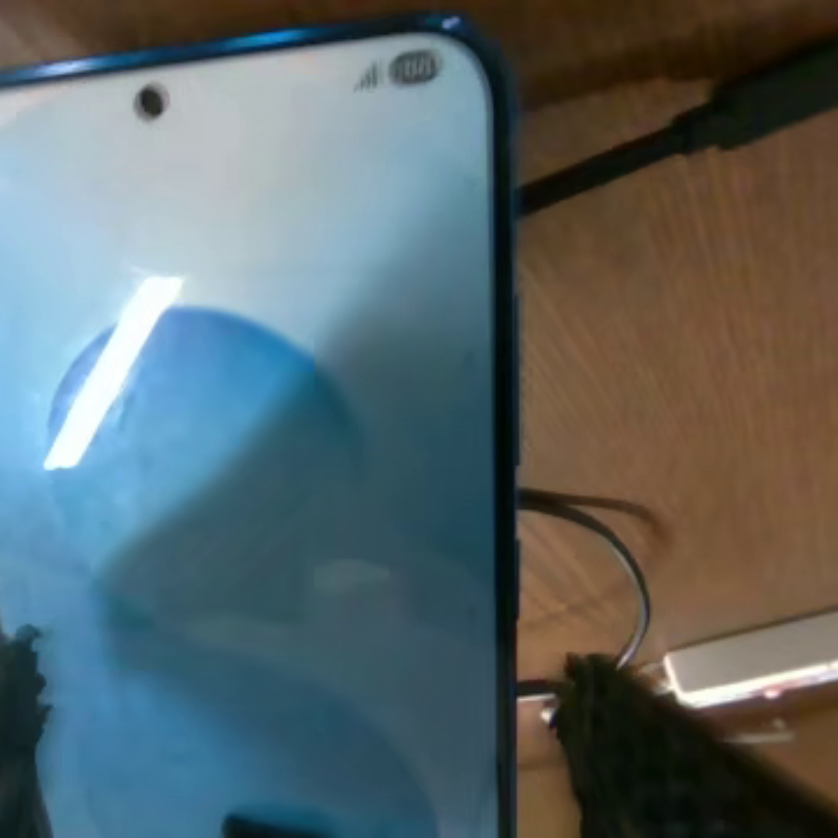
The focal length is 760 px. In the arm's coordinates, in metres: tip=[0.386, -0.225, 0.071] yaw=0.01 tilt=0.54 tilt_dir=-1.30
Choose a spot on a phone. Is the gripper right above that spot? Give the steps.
Phone: at (203, 219)
Going straight down, the gripper lands at: (307, 687)
Offset right in the picture ≈ -0.005 m
Offset up in the picture ≈ 0.050 m
Picture right, in the arm's axes = (cos(yaw), sin(yaw)) = (cos(0.01), sin(0.01)) = (1.000, 0.010)
Picture up, in the arm's axes = (-sin(yaw), cos(yaw)) = (-0.010, 1.000)
Move = offset right × picture right + offset up × picture up = -0.005 × (1.000, 0.010) + 0.050 × (-0.010, 1.000) = (-0.005, 0.050) m
Target = tip + move = (0.386, -0.225) + (-0.005, 0.050) = (0.381, -0.175) m
Length of the move = √((-0.005)² + 0.050²) = 0.050 m
Lined up (within 0.02 m)? 0.050 ≥ 0.02, so no
